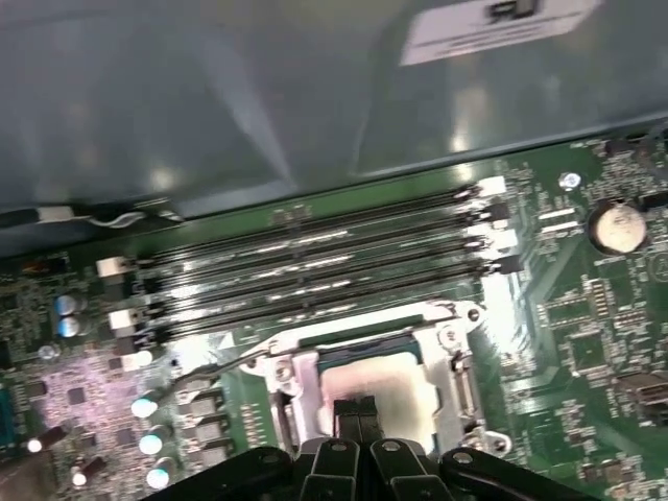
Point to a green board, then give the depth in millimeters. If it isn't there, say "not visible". [585, 346], 173mm
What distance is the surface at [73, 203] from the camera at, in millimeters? 127mm.
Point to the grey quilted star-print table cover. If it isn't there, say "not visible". not visible
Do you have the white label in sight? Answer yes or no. Yes.
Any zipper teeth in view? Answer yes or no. No.
